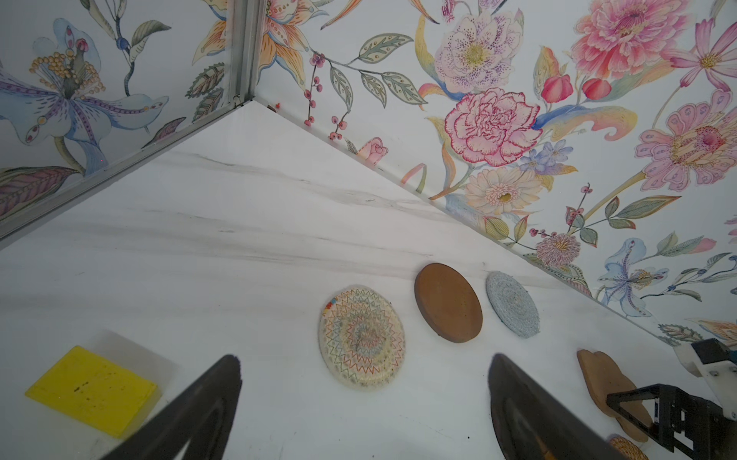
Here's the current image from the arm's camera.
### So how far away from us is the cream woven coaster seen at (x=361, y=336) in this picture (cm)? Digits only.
28.7

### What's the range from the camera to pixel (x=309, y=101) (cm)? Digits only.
50.1

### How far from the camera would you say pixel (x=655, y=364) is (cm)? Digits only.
50.9

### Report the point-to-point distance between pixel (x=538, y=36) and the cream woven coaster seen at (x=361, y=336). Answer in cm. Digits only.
45.8

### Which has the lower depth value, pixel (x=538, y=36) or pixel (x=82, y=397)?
pixel (x=82, y=397)

